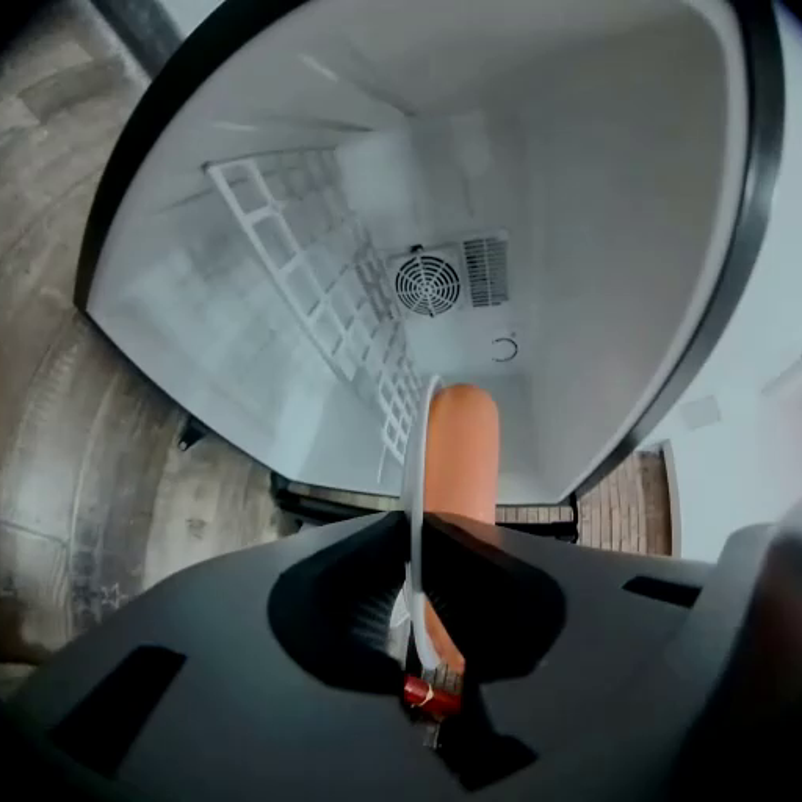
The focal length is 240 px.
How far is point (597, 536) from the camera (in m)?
0.929
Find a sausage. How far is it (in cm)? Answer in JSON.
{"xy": [462, 456], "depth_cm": 11.9}
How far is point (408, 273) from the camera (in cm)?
26.7
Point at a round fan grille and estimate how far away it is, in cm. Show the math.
Pixel: (428, 287)
Edge pixels: (403, 265), (452, 305)
Size in the image = sqrt((452 - 403)^2 + (305 - 265)^2) = 63 px
Physical size: about 7.8 cm
Depth = focal length * physical size / size in the image = 240 * 7.8 / 63 = 29.7 cm
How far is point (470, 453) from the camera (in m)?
0.120
